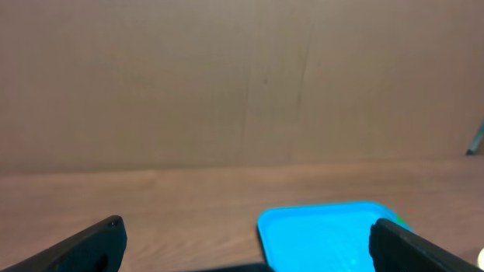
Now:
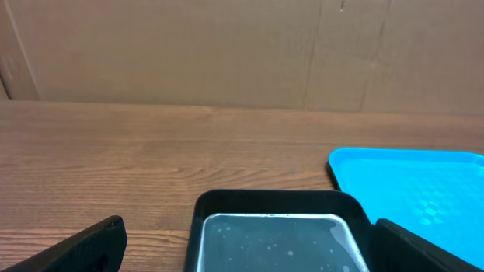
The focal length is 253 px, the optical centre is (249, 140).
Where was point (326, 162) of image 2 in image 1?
[256, 225]
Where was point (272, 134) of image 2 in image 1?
[211, 197]
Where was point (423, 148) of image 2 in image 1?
[336, 198]
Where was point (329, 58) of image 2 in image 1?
[258, 123]
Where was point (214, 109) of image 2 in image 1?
[157, 173]
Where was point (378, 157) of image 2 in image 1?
[299, 214]
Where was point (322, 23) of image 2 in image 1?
[249, 96]
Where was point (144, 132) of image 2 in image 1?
[87, 208]
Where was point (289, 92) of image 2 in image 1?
[227, 152]
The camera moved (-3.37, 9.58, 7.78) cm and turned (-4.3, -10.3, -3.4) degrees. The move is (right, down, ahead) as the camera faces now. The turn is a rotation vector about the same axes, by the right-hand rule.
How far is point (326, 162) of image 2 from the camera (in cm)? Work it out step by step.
In image 1: (256, 225)
Lens distortion: small
Without the rotation = (256, 225) rotated by (4.3, 10.3, 3.4) degrees = (297, 207)
Disparity in y = 207 - 162 = 45 px
Pixels from centre = 207 - 140 = 67 px
Depth = (focal length * move down - pixels from centre * move ahead) / disparity = (253 * 9.58 - 67 * 7.78) / 45 = (2423.74 - 521.26) / 45 = 1902.48 / 45 = 42.3 cm
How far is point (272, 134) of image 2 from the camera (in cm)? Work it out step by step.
In image 1: (211, 197)
Lens distortion: small
Without the rotation = (211, 197) rotated by (4.3, 10.3, 3.4) degrees = (254, 176)
Disparity in y = 176 - 134 = 42 px
Pixels from centre = 176 - 140 = 36 px
Depth = (focal length * move down - pixels from centre * move ahead) / disparity = (253 * 9.58 - 36 * 7.78) / 42 = (2423.74 - 280.08) / 42 = 2143.66 / 42 = 51.0 cm
